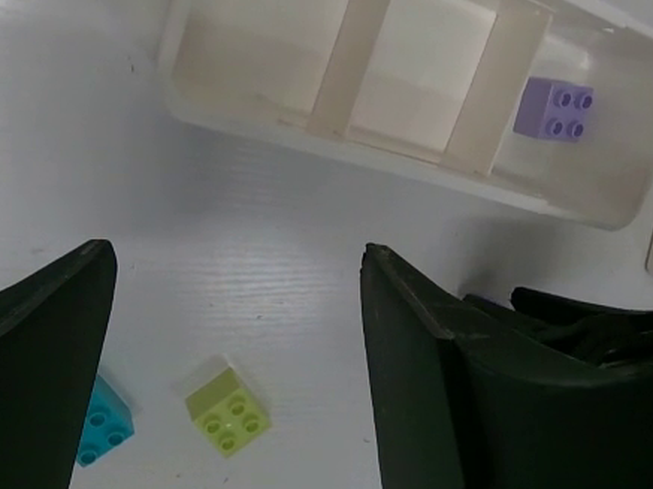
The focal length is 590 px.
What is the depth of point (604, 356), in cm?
24.7
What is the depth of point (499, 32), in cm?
30.6
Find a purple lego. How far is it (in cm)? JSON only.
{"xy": [555, 106], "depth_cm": 32.4}
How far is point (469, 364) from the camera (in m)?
0.072
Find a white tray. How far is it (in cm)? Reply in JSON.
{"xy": [342, 27], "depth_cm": 28.6}
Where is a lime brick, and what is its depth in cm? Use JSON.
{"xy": [226, 410], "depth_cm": 31.6}
